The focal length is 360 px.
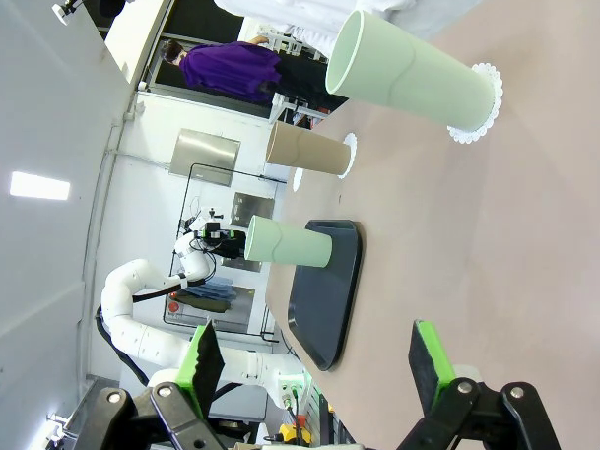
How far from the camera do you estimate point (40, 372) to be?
2.752m

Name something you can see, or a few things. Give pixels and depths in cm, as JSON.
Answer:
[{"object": "mint cup", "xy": [414, 80], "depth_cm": 28.8}]

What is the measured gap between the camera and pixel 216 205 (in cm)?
438.7

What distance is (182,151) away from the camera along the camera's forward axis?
434.7cm

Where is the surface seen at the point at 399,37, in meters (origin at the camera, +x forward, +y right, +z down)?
(0.273, 0.086, -0.163)

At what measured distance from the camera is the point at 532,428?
0.222 feet

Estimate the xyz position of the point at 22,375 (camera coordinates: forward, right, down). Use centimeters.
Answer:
(234.5, -256.7, 136.0)

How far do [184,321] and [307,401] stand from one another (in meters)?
3.694

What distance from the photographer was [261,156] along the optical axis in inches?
177.19

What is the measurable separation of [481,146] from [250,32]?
10.622 ft

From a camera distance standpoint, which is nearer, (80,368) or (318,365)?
(318,365)

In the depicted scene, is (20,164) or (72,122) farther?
(72,122)

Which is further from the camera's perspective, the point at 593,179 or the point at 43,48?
the point at 43,48

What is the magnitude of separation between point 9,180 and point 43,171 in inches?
21.43

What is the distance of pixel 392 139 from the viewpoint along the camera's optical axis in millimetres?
529

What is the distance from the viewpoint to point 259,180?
4484 millimetres

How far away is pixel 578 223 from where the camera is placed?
0.202 meters

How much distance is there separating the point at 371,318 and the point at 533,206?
0.287 meters
